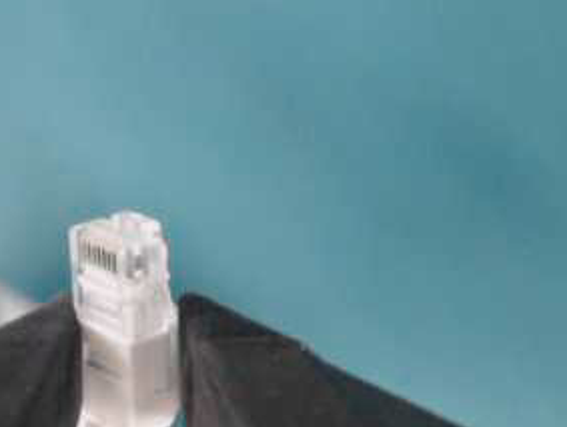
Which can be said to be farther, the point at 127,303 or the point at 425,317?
the point at 425,317

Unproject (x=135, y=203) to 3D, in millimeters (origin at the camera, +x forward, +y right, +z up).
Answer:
(223, -25, 2)

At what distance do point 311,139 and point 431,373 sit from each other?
4.5 centimetres

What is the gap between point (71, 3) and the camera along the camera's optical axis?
22.6 centimetres

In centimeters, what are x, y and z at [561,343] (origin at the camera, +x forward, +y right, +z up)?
(22.4, 4.6, -2.2)

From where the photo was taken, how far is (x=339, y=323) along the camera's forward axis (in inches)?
8.68

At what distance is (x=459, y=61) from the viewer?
0.746ft

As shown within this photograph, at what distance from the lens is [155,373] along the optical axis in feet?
0.508

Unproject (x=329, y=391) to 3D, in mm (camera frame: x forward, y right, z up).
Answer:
(108, 4, -15)

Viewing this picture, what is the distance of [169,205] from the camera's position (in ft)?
0.732

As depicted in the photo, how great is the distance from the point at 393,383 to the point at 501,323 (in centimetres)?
2.1

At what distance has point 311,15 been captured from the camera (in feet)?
0.745

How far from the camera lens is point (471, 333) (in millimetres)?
222

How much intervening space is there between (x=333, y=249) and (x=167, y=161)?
0.032 m

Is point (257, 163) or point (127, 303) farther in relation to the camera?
point (257, 163)

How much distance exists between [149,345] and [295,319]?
69mm

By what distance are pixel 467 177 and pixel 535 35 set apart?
0.027 meters

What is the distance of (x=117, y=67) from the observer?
0.739ft

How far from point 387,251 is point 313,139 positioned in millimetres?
23

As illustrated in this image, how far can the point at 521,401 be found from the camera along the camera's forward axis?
0.222m
